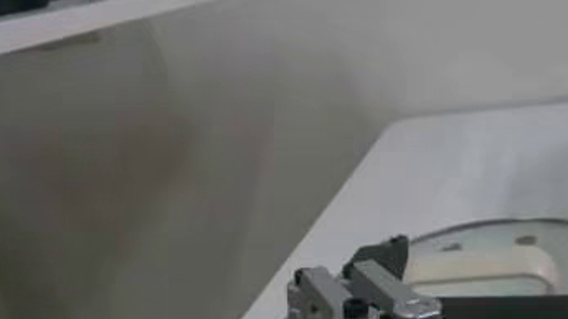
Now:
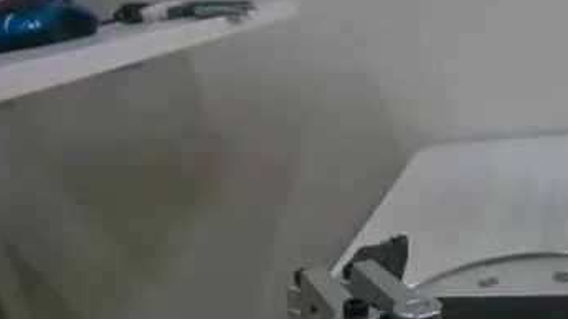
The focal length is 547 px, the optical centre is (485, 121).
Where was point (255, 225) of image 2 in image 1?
[228, 203]
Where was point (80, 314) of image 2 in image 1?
[52, 298]
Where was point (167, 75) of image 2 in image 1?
[131, 52]
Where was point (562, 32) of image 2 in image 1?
[531, 2]
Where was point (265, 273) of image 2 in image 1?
[240, 251]
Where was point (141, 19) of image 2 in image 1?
out of view
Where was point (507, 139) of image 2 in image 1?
[479, 111]
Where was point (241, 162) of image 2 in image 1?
[212, 140]
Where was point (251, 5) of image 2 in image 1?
out of view
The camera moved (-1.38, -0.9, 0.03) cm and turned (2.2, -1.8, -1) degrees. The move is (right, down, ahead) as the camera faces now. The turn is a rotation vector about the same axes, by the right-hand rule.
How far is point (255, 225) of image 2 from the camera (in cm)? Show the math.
In image 1: (228, 203)
Lens distortion: small
Without the rotation = (228, 203) rotated by (-2.2, 1.8, 1) degrees = (246, 219)
Disparity in x = 246 − 255 = -9 px, too small to triangulate
Depth by eye ≈ 81.4 cm
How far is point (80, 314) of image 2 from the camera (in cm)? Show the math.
In image 1: (52, 298)
Lens distortion: too large to triangulate
Depth by eye ≈ 93.4 cm
